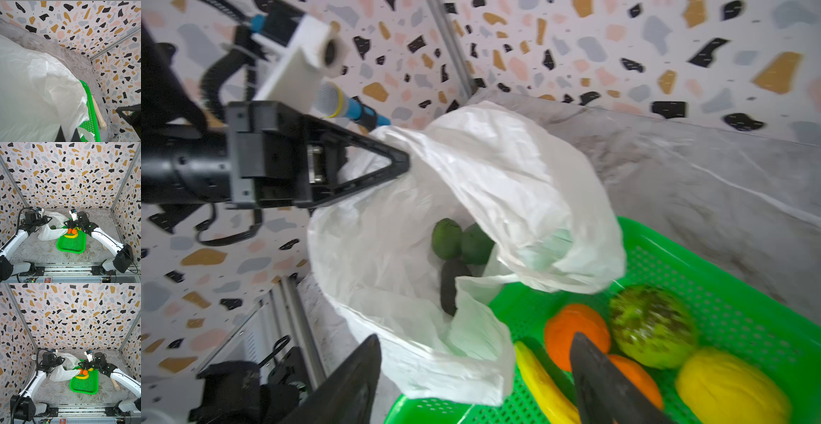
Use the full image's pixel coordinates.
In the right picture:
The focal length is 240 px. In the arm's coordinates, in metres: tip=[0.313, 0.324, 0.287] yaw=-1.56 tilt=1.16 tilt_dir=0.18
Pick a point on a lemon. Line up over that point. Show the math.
Lemon: pixel (729, 385)
Where the gripper would land: (551, 384)
Offset right in the image ≈ 0.149 m
Offset up in the image ≈ -0.008 m
Image right, in the arm's axes = (cos(yaw), sin(yaw)) = (cos(-1.56), sin(-1.56)) = (0.011, -1.000)
Image up, in the arm's axes = (-sin(yaw), cos(yaw)) = (1.000, 0.011)
Move = offset right × image right + offset up × image up = 0.149 × (0.011, -1.000) + (-0.008) × (1.000, 0.011) = (-0.006, -0.149) m
New position = tip + move = (0.313, 0.324) + (-0.006, -0.149) = (0.307, 0.175) m
Length of the move = √((-0.006)² + (-0.149)²) = 0.149 m
Lined up before the move (within 0.02 m)? 0.149 ≥ 0.02, so no
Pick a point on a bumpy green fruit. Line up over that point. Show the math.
Bumpy green fruit: pixel (652, 326)
Where the gripper would land: (551, 384)
Offset right in the image ≈ 0.108 m
Offset up in the image ≈ 0.037 m
Image right, in the arm's axes = (cos(yaw), sin(yaw)) = (cos(-1.56), sin(-1.56)) = (0.011, -1.000)
Image up, in the arm's axes = (-sin(yaw), cos(yaw)) = (1.000, 0.011)
Move = offset right × image right + offset up × image up = 0.108 × (0.011, -1.000) + 0.037 × (1.000, 0.011) = (0.038, -0.108) m
New position = tip + move = (0.313, 0.324) + (0.038, -0.108) = (0.351, 0.216) m
Length of the move = √(0.038² + (-0.108)²) = 0.114 m
Lined up before the move (within 0.02 m)? 0.114 ≥ 0.02, so no
